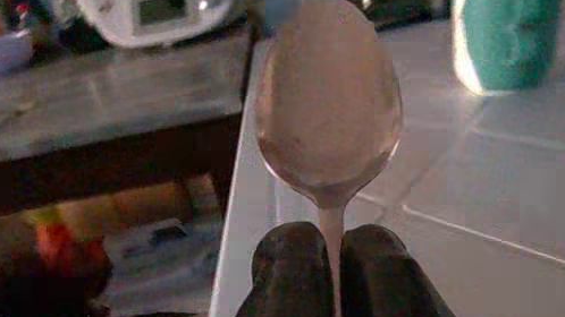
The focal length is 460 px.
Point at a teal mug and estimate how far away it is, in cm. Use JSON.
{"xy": [503, 20], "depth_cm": 31.9}
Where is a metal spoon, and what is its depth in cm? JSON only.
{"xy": [329, 105], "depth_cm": 11.9}
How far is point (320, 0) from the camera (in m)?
0.119
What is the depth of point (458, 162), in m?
0.275
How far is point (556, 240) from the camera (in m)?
0.199
